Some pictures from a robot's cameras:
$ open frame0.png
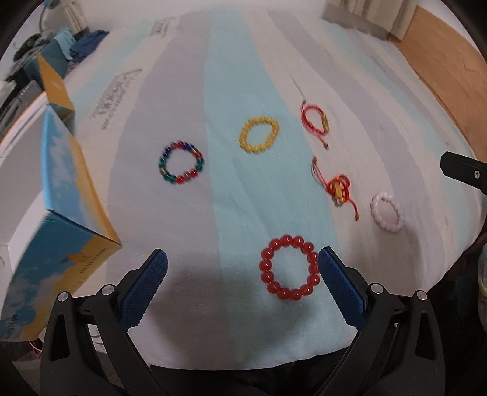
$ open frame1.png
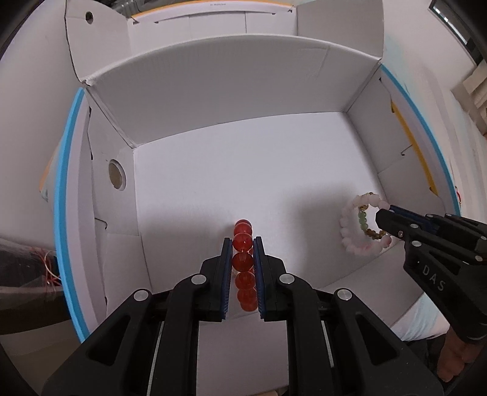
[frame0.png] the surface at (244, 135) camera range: 26.0 cm
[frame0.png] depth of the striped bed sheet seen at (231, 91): 30.8 cm
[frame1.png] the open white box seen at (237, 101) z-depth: 19.1 cm
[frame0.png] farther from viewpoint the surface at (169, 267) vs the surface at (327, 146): The surface at (327, 146)
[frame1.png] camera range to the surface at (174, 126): 19.9 cm
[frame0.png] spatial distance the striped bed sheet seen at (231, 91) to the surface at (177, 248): 28.5 cm
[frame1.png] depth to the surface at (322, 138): 22.9 cm
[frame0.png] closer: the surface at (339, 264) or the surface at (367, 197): The surface at (339, 264)
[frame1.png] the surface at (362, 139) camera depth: 23.4 cm
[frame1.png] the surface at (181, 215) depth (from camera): 19.0 cm
